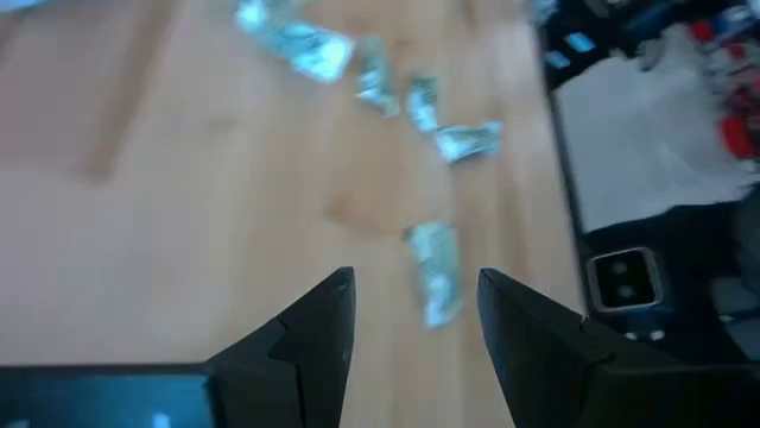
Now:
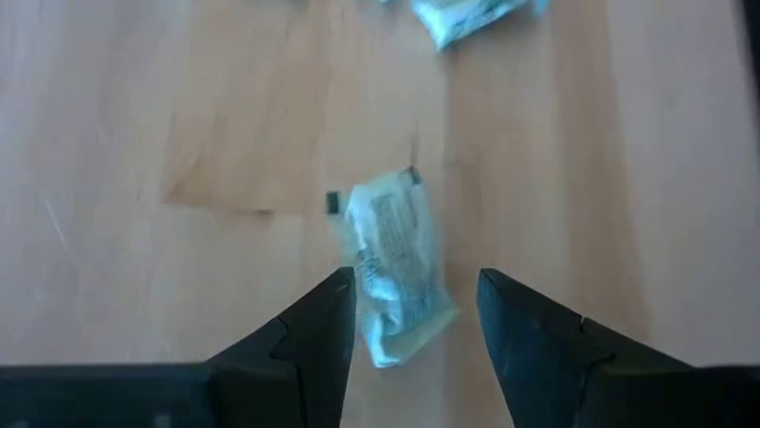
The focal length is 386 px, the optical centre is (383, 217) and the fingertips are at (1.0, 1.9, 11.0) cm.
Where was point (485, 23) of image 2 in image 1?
[470, 153]
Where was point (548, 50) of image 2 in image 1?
[492, 172]
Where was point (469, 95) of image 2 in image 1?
[461, 189]
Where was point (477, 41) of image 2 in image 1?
[463, 161]
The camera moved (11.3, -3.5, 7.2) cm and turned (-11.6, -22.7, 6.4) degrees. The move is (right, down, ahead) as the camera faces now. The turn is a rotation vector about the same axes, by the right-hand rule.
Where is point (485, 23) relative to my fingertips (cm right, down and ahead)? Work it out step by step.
Same point in image 1: (470, 153)
Lens distortion: small
Corrected for the turn = (470, 153) rotated by (11.6, 22.7, -6.4) degrees = (655, 23)
Parallax in x = 655 − 485 = 170 px
Pixels from centre = 655 − 383 = 272 px
Depth = (focal length × move right − pixels from centre × move ahead) ÷ parallax = (386 × 11.3 − 272 × 7.2) ÷ 170 = (4361.8 − 1958.4) ÷ 170 = 2403.4 ÷ 170 = 14.1 cm
Right of the camera = (x − centre x) × depth ÷ focal length = (485 − 383) × 14.1 ÷ 386 = 3.7 cm
Down from the camera = (y − centre y) × depth ÷ focal length = (23 − 217) × 14.1 ÷ 386 = -7.1 cm
From the fingertips = (right, down, depth) − fingertips = (3.7, -7.1, 14.1) − (1.0, 1.9, 11.0) = (2.7, -9.0, 3.1) cm
Between the fingers? no
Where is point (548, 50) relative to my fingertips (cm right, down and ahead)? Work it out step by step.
Same point in image 1: (492, 172)
Lens distortion: small
Corrected for the turn = (492, 172) rotated by (11.6, 22.7, -6.4) degrees = (690, 42)
Parallax in x = 690 − 548 = 142 px
Pixels from centre = 690 − 383 = 307 px
Depth = (focal length × move right − pixels from centre × move ahead) ÷ parallax = (386 × 11.3 − 307 × 7.2) ÷ 142 = (4361.8 − 2210.4) ÷ 142 = 2151.4 ÷ 142 = 15.2 cm
Right of the camera = (x − centre x) × depth ÷ focal length = (548 − 383) × 15.2 ÷ 386 = 6.5 cm
Down from the camera = (y − centre y) × depth ÷ focal length = (50 − 217) × 15.2 ÷ 386 = -6.6 cm
From the fingertips = (right, down, depth) − fingertips = (6.5, -6.6, 15.2) − (1.0, 1.9, 11.0) = (5.5, -8.5, 4.2) cm
Between the fingers? no
